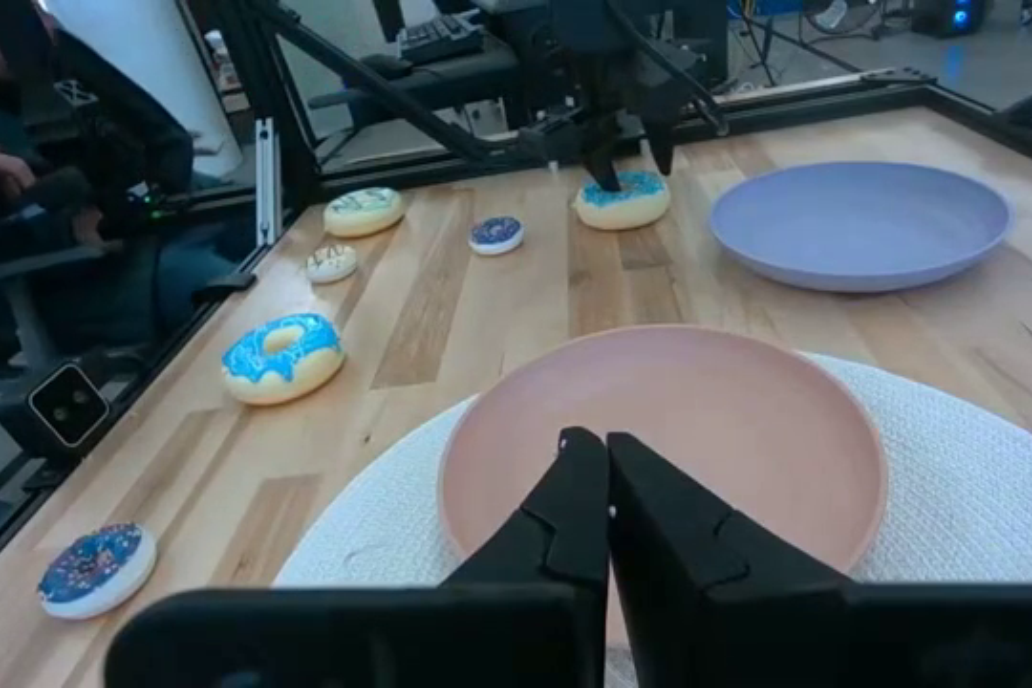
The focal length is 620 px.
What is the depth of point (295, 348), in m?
0.411
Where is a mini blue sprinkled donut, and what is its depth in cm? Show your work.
Pixel: (285, 356)
Endpoints: (228, 387), (338, 332)
Apparent size = √((338 − 228)² + (387 − 332)²) = 123 px
Real size ≈ 7.7 cm
Depth = focal length × real size ÷ apparent size = 620 × 7.7 ÷ 123 = 38.8 cm
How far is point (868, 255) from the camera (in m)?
0.430
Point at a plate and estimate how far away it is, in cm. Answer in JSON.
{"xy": [834, 226], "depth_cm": 47.5}
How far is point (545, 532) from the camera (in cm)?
6.9
